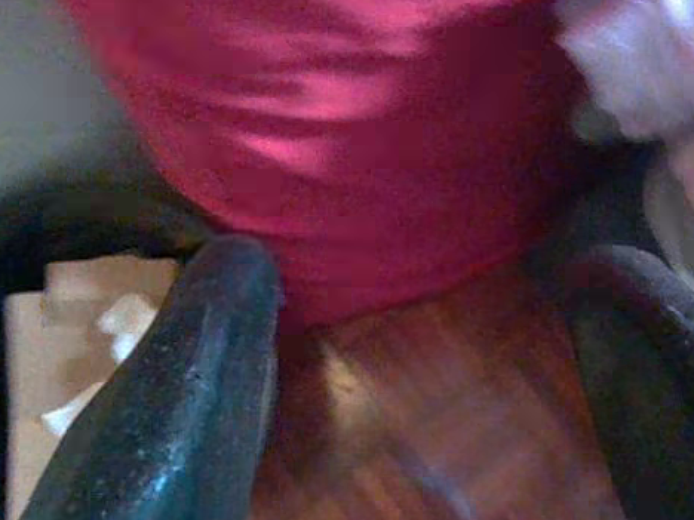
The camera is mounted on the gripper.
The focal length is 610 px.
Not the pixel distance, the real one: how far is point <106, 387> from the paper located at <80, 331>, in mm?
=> 529 mm
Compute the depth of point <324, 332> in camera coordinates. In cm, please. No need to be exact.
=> 73 cm
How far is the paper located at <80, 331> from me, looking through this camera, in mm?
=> 548 mm
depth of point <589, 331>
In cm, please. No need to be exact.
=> 9 cm
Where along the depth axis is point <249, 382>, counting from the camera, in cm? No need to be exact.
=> 8 cm
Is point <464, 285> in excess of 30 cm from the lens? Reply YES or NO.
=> YES
